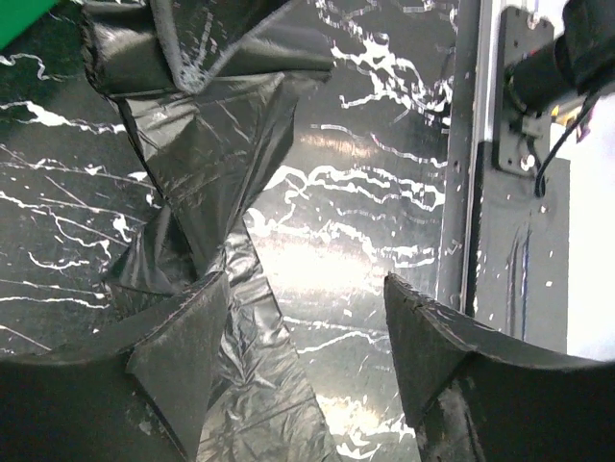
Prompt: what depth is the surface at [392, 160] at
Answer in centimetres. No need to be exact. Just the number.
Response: 37

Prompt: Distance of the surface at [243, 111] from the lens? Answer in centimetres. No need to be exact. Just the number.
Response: 19

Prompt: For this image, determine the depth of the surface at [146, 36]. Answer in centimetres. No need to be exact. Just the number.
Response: 14

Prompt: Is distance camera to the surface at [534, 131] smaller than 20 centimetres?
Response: no

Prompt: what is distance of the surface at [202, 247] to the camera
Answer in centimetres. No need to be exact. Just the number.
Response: 22

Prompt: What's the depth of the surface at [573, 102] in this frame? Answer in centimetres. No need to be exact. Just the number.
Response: 41

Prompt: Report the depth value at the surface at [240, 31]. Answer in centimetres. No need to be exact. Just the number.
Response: 15

